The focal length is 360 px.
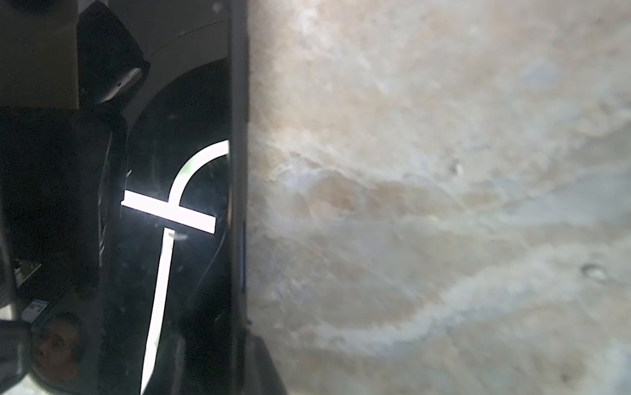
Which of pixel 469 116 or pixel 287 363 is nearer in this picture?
pixel 469 116

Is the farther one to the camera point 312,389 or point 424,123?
point 312,389

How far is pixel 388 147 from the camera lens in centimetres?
8.8

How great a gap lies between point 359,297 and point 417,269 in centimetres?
1.5

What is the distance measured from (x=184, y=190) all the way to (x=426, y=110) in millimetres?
59

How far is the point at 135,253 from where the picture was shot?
0.092 metres

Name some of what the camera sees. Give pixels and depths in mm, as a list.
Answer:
- phone [106, 110]: 81 mm

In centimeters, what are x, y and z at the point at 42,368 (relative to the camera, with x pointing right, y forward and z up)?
(-8.6, 10.1, -5.2)

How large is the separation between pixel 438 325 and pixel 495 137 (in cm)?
4.3

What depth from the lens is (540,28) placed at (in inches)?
3.17

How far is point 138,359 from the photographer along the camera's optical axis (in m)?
0.101

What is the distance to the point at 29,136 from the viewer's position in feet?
0.266

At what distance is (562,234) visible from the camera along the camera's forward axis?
93 mm

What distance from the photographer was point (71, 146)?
0.273 feet

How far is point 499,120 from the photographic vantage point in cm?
8.6

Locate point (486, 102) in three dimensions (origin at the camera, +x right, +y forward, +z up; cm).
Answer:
(3.4, 8.5, 1.9)

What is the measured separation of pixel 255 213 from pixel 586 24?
0.245 ft
